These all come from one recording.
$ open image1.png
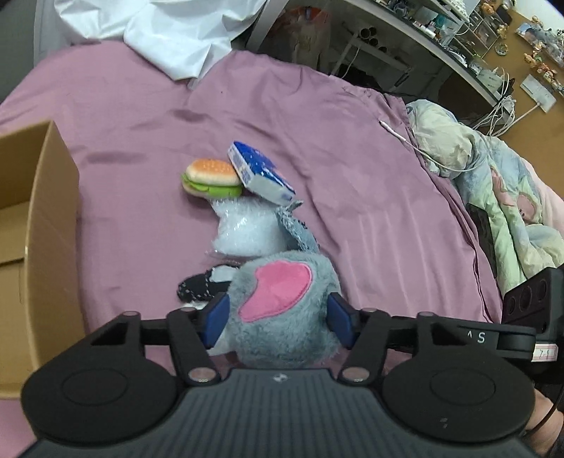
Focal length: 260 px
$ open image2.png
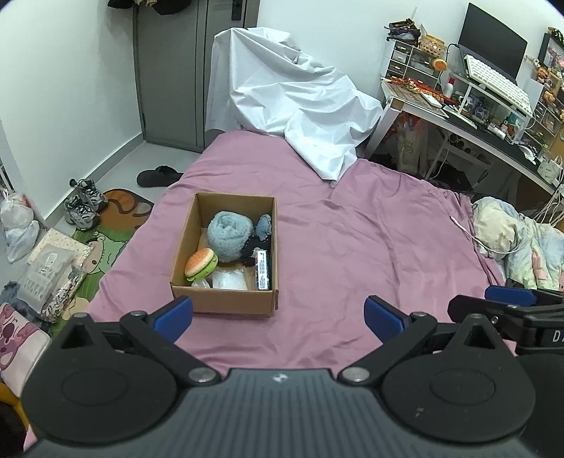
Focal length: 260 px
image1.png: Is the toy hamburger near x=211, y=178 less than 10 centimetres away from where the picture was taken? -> No.
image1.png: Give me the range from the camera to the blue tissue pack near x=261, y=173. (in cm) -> 22.1
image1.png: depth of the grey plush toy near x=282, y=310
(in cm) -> 13.1
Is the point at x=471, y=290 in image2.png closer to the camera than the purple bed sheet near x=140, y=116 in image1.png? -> No.
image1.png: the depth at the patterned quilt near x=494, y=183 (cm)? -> 46.5
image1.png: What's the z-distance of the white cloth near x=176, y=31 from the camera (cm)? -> 42.3
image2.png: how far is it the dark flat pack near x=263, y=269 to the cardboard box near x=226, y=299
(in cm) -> 8.4
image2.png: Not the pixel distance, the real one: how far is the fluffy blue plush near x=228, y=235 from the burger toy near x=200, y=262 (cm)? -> 7.3
